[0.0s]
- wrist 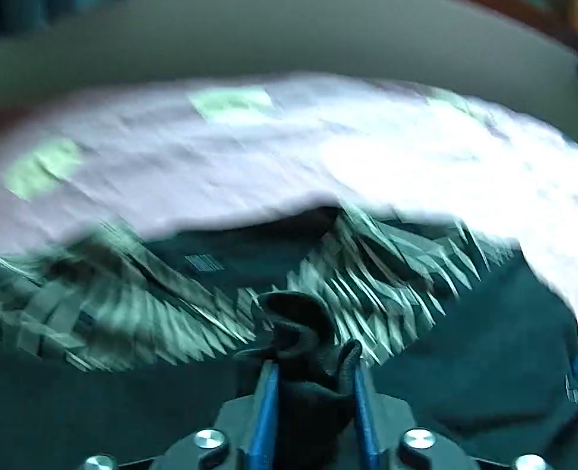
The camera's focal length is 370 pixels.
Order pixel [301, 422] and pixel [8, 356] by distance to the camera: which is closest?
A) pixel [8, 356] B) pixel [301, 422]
B) pixel [301, 422]
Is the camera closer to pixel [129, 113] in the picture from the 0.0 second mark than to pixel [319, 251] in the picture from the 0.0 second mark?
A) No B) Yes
A) No
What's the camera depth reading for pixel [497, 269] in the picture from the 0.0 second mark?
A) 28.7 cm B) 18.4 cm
A) 28.7 cm
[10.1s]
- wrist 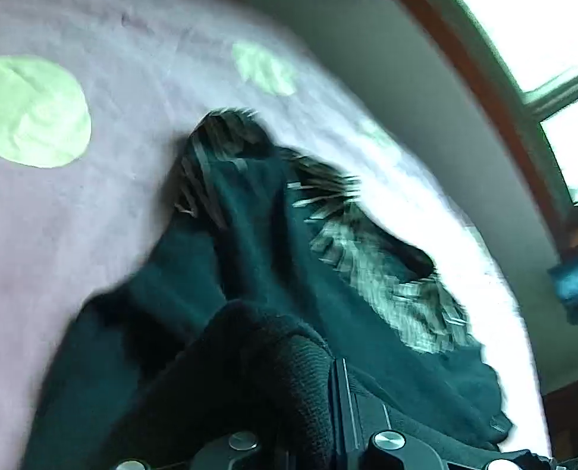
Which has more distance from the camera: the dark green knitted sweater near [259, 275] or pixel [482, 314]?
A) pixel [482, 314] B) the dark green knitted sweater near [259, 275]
A) pixel [482, 314]
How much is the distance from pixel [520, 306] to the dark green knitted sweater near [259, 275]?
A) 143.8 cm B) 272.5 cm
A) 143.8 cm
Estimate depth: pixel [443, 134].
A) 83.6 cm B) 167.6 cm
A) 83.6 cm
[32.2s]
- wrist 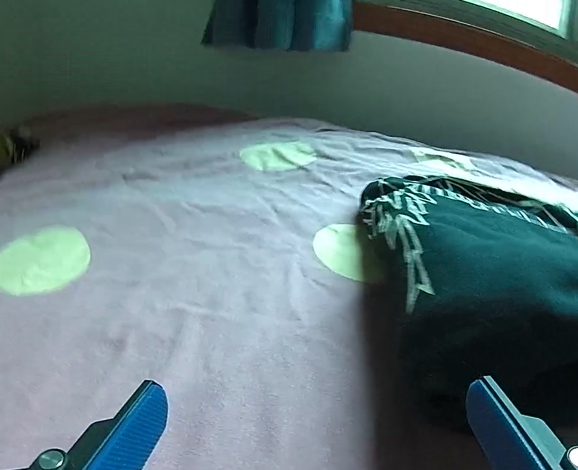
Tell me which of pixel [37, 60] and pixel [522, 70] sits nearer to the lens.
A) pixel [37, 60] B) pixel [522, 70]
B) pixel [522, 70]
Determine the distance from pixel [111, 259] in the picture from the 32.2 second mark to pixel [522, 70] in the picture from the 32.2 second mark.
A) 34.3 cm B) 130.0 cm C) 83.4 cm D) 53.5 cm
C) 83.4 cm
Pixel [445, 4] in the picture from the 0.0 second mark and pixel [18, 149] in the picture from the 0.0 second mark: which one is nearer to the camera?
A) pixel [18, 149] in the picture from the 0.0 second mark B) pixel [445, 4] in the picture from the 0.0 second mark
A) pixel [18, 149] in the picture from the 0.0 second mark
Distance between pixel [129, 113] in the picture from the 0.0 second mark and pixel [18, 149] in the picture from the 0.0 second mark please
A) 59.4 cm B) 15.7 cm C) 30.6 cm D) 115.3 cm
B) 15.7 cm
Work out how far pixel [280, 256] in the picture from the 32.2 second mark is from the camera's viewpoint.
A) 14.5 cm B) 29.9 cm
B) 29.9 cm
